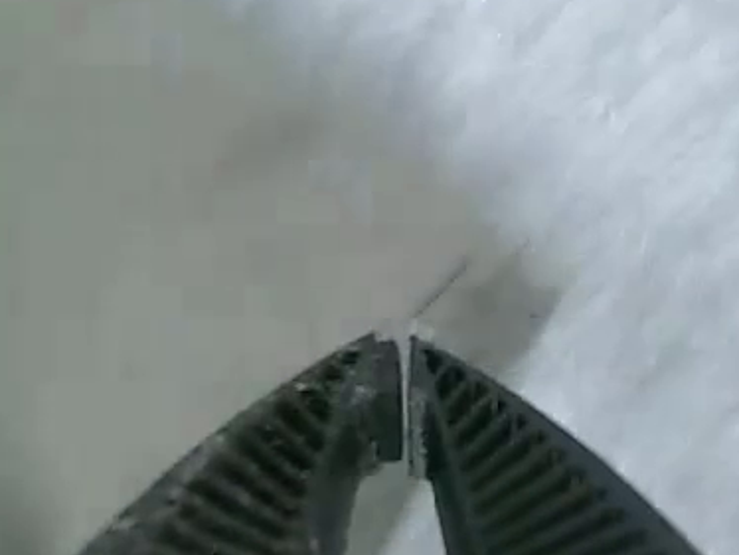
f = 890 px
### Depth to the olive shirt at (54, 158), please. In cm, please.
18.2 centimeters

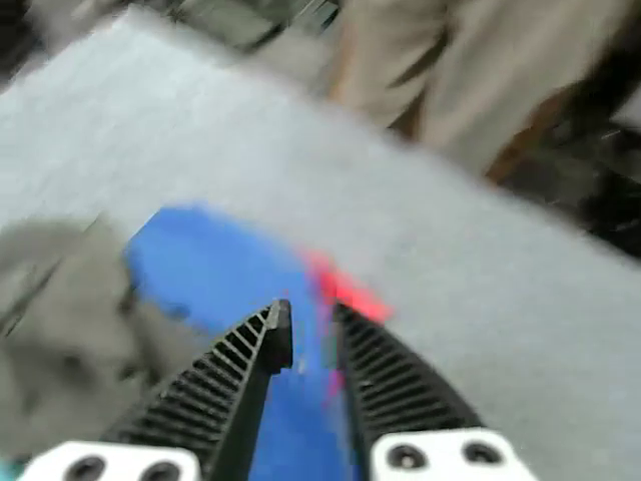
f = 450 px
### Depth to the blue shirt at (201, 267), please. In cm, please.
35.1 centimeters

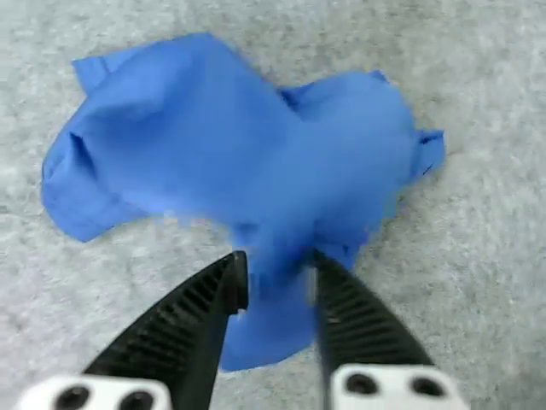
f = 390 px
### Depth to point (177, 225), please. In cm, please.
24.8 centimeters

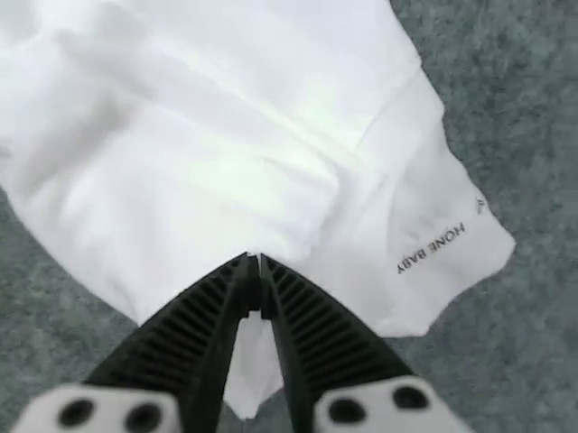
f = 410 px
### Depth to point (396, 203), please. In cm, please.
14.6 centimeters

